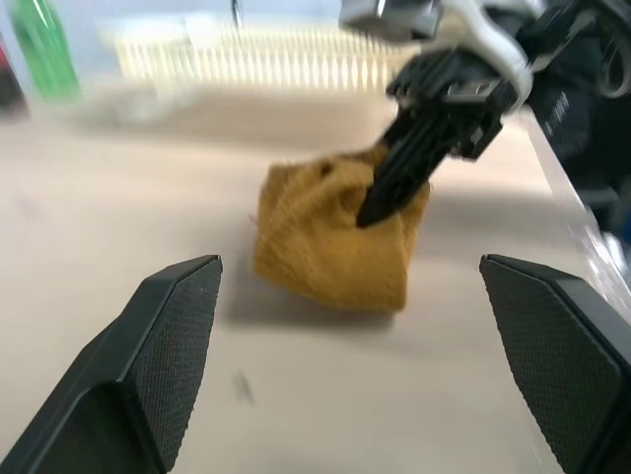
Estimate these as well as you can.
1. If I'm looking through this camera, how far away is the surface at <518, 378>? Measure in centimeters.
8.5 centimeters
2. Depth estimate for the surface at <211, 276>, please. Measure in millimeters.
96 millimeters
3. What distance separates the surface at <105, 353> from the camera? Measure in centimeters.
6.1 centimeters
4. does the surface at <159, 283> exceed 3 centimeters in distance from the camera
yes
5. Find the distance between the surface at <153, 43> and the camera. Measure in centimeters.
36.7 centimeters
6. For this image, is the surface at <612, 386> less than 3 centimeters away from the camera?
no
